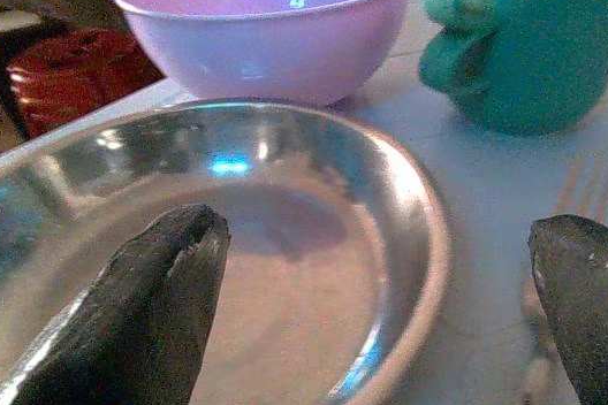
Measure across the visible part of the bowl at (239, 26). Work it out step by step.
Real size ≈ 12.8 cm
Endpoints: (129, 26), (400, 26)
Size in the image = 400 - 129 = 271 px
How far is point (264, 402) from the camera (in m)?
0.13
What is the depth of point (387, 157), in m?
0.17
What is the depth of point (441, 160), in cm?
21.1
